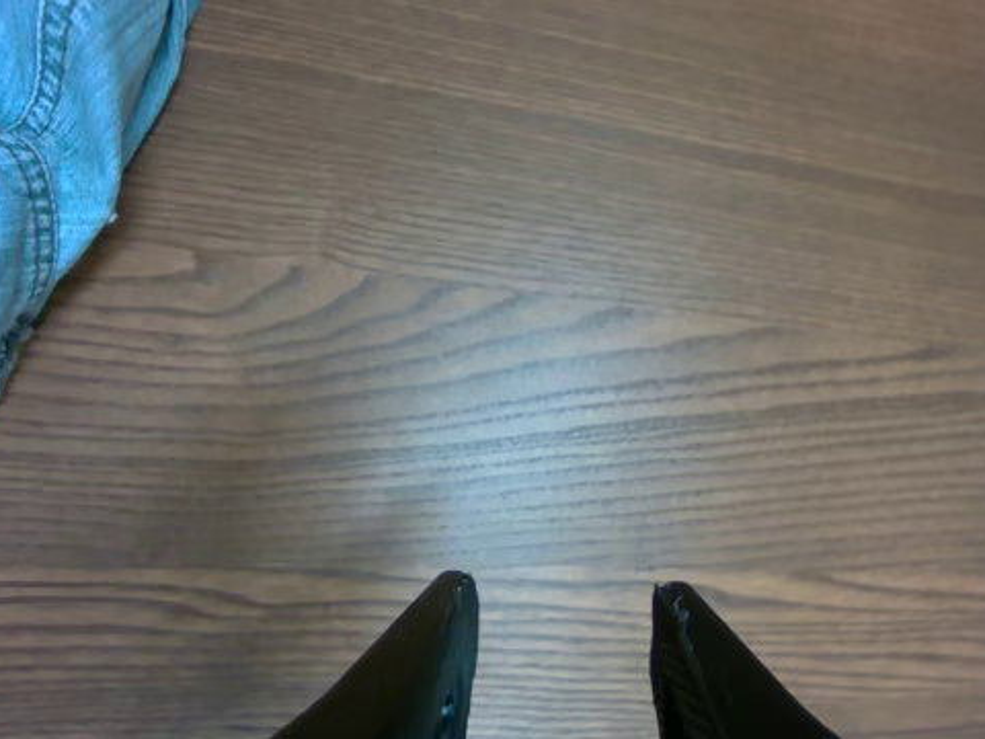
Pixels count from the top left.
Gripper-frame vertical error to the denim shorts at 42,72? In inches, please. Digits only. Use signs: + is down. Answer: -2.6
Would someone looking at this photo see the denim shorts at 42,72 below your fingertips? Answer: no
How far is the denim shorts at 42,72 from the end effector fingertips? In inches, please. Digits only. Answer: 9.8
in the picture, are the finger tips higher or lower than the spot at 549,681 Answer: higher
